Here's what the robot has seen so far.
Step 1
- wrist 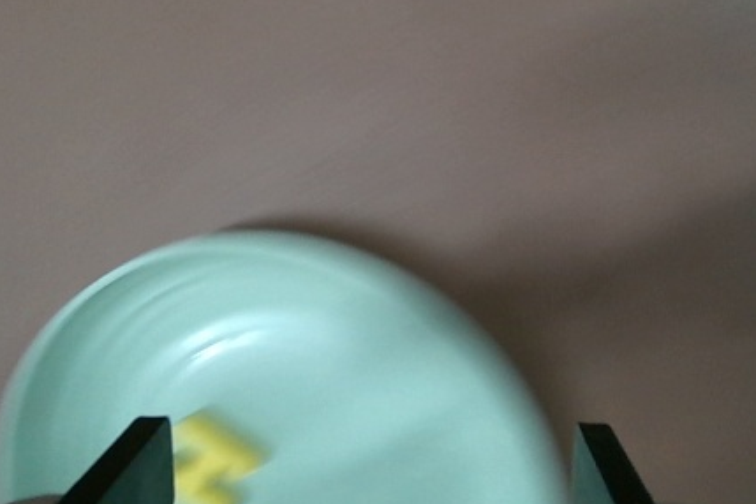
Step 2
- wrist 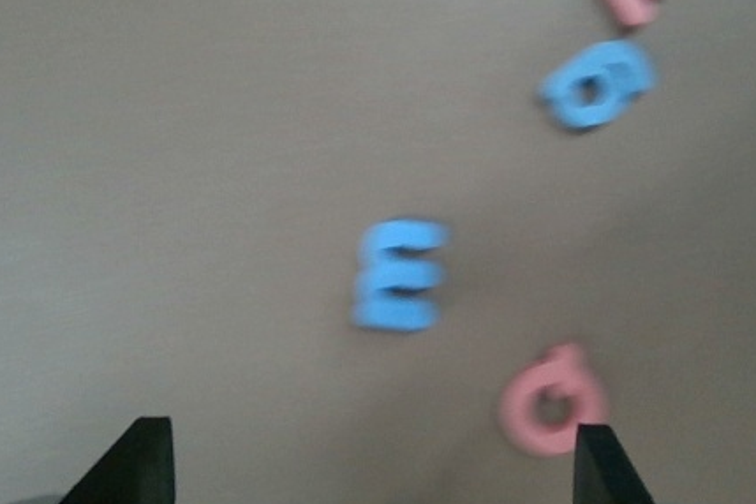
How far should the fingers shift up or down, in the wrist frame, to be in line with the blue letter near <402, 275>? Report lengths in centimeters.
Up by 3.0 cm.
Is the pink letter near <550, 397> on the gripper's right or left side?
Right.
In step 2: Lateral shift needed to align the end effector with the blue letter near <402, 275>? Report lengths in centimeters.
Right by 0.5 cm.
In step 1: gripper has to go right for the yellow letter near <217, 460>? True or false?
False.
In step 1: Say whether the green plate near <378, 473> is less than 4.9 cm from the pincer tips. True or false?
False.
